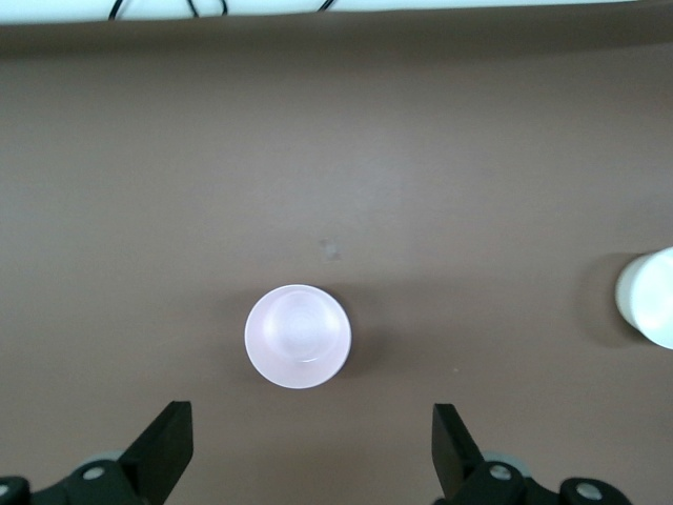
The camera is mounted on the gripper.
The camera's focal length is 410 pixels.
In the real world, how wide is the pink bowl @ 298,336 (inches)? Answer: About 5 inches.
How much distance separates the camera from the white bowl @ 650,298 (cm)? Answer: Estimated at 47 centimetres.
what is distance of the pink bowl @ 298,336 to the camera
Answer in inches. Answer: The camera is 20 inches from the pink bowl @ 298,336.
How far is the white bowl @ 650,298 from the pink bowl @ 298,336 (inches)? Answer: Best guess: 16 inches.
